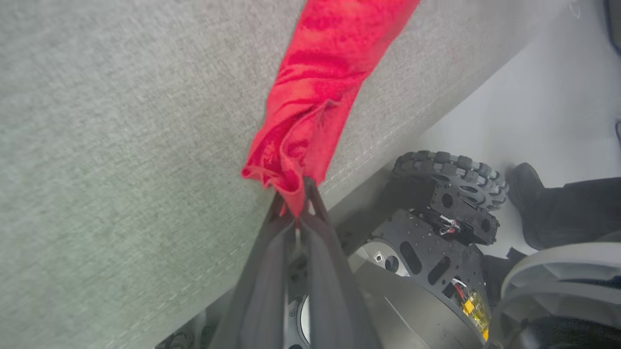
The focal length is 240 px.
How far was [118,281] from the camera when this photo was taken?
0.098 meters

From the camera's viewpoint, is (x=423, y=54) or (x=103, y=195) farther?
(x=423, y=54)

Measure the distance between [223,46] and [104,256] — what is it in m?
0.100

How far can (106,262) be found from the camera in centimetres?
9.4

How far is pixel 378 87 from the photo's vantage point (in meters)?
0.146

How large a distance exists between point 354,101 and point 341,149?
29 mm

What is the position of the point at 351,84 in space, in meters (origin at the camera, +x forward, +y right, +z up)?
(0.124, 0.022, 0.043)

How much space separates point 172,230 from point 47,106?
0.210ft

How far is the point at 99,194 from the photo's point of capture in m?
0.088

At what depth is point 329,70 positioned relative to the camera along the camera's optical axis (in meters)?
0.117

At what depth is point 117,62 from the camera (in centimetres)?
8.5

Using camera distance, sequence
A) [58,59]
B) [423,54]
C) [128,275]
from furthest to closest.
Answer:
[423,54]
[128,275]
[58,59]

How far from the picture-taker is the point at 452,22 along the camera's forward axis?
16.2cm

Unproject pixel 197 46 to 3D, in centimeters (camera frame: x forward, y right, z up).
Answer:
(9.5, -4.5, 4.9)

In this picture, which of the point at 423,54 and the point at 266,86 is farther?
the point at 423,54

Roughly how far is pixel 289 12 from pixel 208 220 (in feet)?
0.344

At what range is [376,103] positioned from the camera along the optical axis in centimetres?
14.8

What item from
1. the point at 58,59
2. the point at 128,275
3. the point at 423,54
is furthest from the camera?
the point at 423,54

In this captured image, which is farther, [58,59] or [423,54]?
[423,54]

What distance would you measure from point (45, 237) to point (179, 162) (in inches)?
2.13

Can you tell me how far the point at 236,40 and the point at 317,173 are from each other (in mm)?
73

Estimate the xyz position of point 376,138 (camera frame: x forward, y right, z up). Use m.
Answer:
(0.155, 0.045, 0.018)

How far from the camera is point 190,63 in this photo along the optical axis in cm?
9.4
